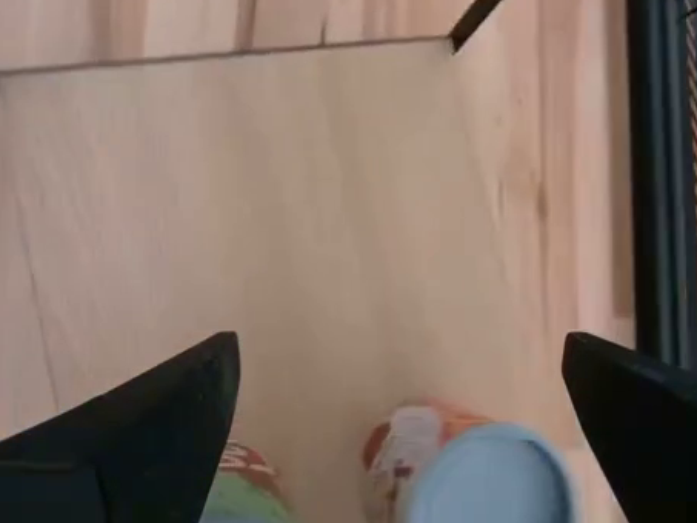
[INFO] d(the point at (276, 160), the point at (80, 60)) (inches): 5
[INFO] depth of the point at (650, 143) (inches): 12
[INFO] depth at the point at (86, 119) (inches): 8
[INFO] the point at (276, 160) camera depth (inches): 9
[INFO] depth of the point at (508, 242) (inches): 11
